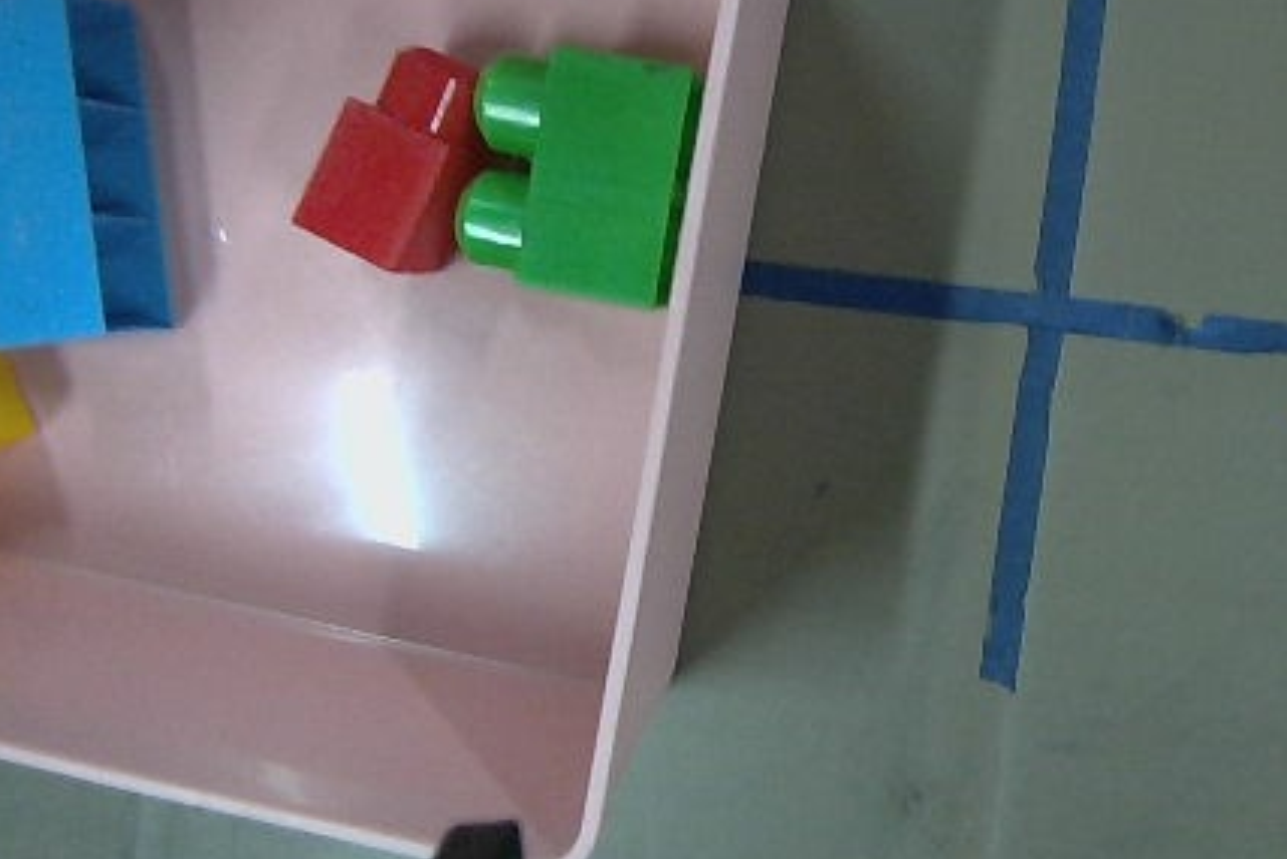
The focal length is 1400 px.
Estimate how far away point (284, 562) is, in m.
0.41
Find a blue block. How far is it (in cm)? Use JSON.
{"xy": [46, 179], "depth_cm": 37.3}
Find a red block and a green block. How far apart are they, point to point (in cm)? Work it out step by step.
Red block: at (396, 170), depth ~ 36.9 cm
Green block: at (583, 224), depth ~ 35.8 cm
Gap across the image ~ 5.3 cm
Depth gap = 36.9 - 35.8 = 1.1 cm
Total distance = sqrt(gap across the image**2 + depth gap**2) = sqrt(5.3**2 + 1.1**2) = 5.4 cm
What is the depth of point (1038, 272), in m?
0.38
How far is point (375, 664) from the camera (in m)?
0.39
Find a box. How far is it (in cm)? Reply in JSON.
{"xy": [330, 562], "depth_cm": 40.6}
